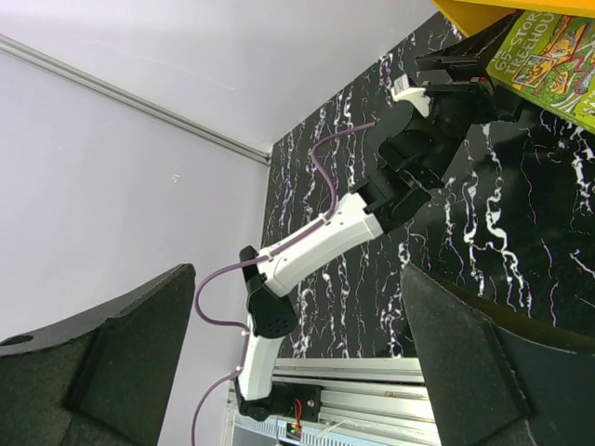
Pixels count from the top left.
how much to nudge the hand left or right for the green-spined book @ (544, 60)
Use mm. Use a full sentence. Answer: The horizontal offset in the image from the tool tip to the green-spined book @ (544, 60) is 278 mm right.
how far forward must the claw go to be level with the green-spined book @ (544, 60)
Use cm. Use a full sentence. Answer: Only counting the approach direction, the green-spined book @ (544, 60) is forward of the fingertip plane by 32.3 cm.
